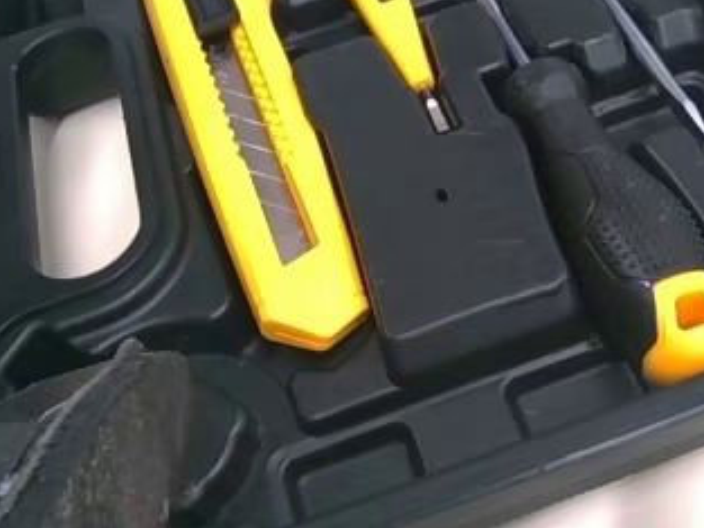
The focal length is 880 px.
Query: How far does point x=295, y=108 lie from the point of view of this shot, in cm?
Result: Depth: 20.5 centimeters.
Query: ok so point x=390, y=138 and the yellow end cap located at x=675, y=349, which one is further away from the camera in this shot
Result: Looks like point x=390, y=138.
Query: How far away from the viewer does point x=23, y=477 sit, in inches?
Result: Around 2.7 inches.
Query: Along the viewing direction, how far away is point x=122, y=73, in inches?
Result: The depth is 8.8 inches.
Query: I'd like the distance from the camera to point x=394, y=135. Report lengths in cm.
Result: Around 19.6 centimeters.
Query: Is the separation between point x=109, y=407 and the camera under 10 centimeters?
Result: yes
